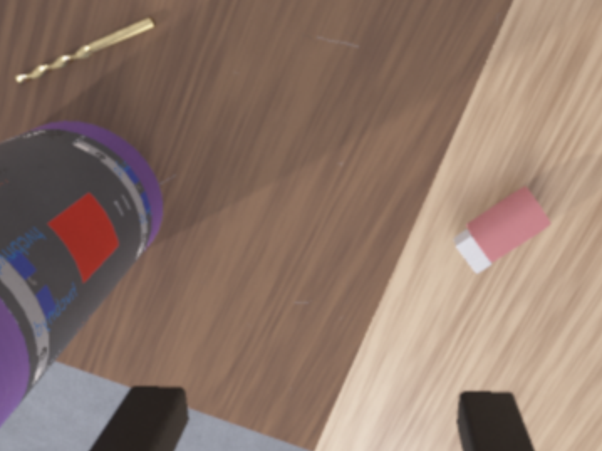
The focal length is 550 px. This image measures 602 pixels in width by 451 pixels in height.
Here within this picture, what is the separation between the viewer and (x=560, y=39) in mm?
217

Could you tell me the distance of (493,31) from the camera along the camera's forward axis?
219 mm

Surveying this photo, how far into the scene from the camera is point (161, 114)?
0.808 feet

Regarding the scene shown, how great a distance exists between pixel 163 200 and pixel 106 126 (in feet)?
0.126

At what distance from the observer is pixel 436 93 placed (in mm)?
230

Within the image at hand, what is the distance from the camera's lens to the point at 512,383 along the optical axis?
0.283 m

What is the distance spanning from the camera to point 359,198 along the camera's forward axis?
0.826ft

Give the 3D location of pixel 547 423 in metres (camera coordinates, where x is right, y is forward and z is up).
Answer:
(0.140, 0.291, -0.112)

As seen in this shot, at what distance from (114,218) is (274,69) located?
86 millimetres

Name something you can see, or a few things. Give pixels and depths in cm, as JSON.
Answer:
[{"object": "plug", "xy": [502, 228], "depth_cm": 23.0}]

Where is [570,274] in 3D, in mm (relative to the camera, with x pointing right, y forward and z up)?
(133, 255, -24)

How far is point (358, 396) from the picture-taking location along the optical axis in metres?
0.294

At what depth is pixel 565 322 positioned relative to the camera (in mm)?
266
